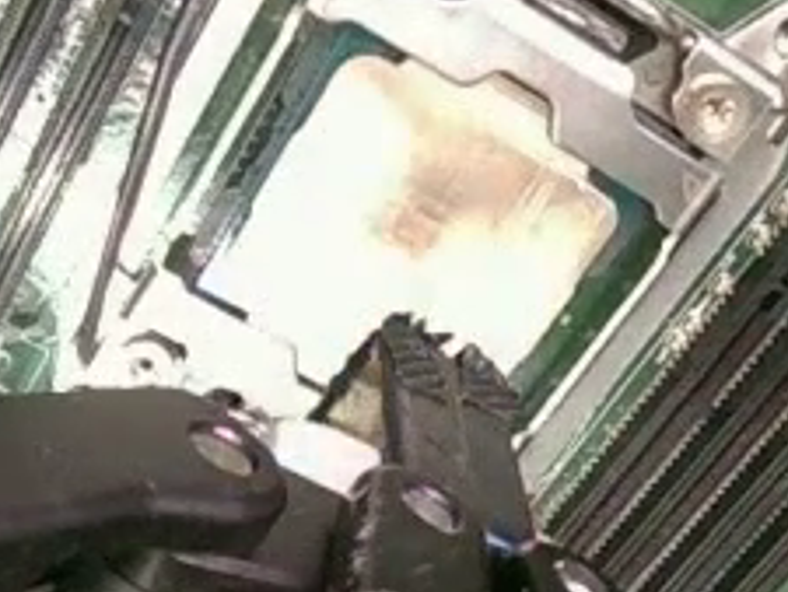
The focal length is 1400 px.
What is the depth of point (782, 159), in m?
0.186
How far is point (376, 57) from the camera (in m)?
0.173
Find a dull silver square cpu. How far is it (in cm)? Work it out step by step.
Position in the image: (432, 201)
Endpoints: (285, 151), (550, 328)
Size in pixels = sqrt((550 - 285)^2 + (328 - 151)^2) = 319 px
True size: about 4.4 cm
Distance = focal length * true size / size in pixels = 1400 * 4.4 / 319 = 19.3 cm
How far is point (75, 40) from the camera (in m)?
0.177
